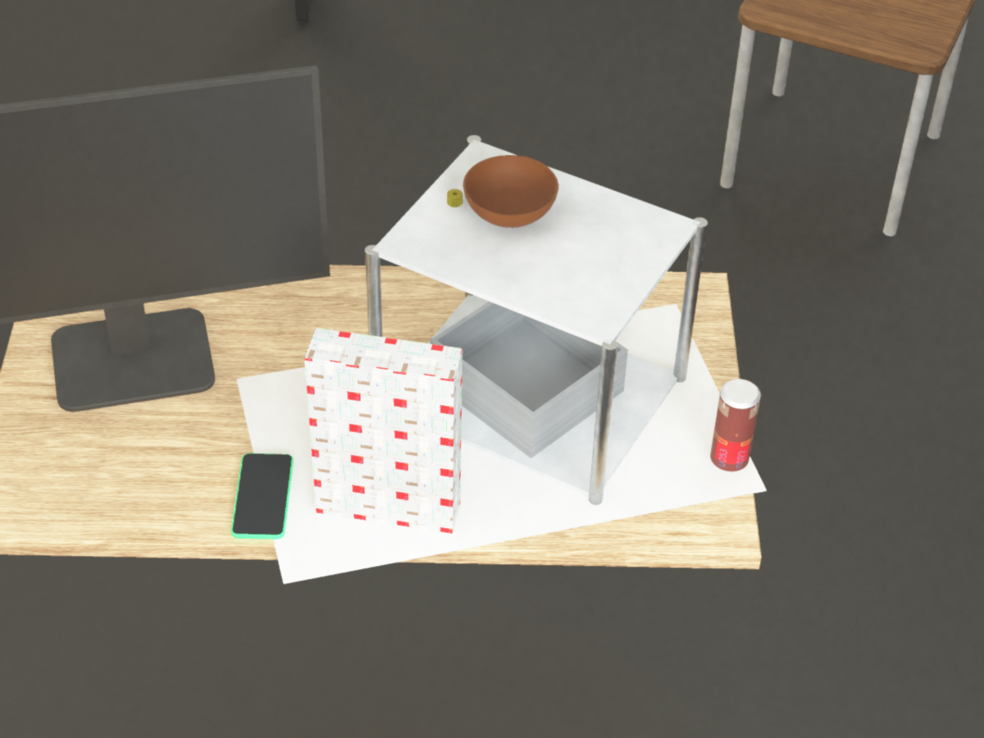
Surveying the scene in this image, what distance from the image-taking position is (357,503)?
237.7cm

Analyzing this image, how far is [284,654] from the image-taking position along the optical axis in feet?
10.468

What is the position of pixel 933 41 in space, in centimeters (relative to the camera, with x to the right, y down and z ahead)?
(90.5, -67.2, 373.8)

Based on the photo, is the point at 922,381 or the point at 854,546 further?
the point at 922,381

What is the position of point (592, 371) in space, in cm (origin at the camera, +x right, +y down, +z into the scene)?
(13.6, 0.4, 247.4)

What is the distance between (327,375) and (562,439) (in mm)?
420

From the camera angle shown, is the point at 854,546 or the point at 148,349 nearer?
the point at 148,349

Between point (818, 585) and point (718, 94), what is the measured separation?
1.476 meters

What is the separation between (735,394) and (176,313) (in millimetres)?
831

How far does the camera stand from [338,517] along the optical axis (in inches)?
94.56

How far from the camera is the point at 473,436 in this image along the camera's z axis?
8.195 feet

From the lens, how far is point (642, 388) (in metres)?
2.569

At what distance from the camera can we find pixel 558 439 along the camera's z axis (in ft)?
8.195

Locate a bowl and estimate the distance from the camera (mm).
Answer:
[510,190], 2417 mm

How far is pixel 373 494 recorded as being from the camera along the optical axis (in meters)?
2.358

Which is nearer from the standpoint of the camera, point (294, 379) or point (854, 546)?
point (294, 379)

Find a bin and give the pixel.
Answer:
[527, 375]

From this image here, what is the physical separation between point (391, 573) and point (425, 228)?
110.6 cm

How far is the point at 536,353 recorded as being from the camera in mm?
2610
